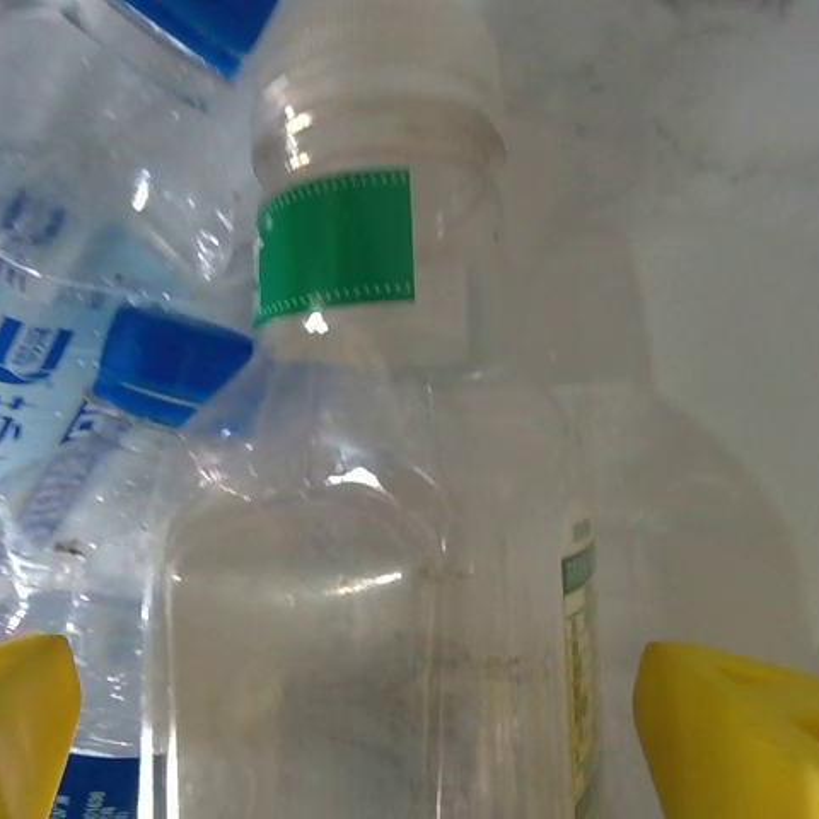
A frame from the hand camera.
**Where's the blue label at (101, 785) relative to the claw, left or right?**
Left

